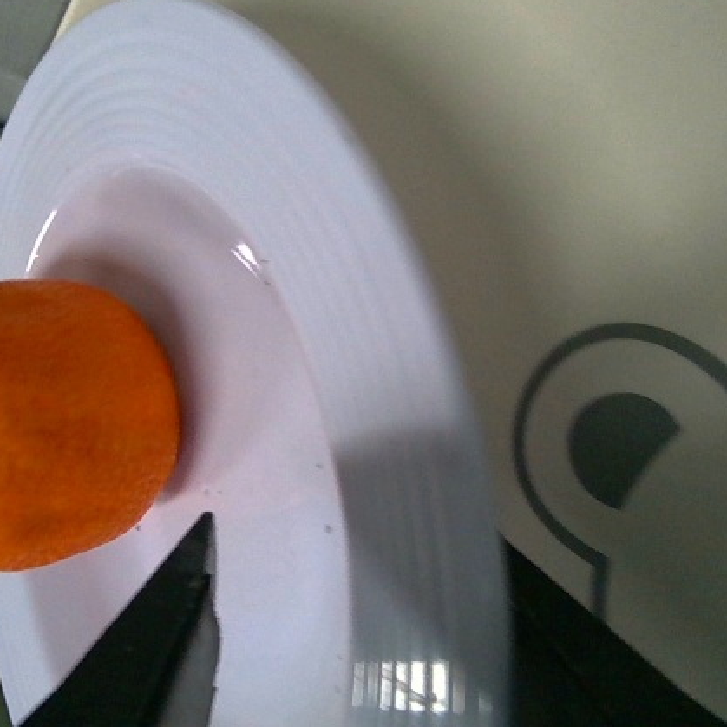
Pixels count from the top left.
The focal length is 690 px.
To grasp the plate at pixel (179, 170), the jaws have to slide left.
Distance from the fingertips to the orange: 3 inches.
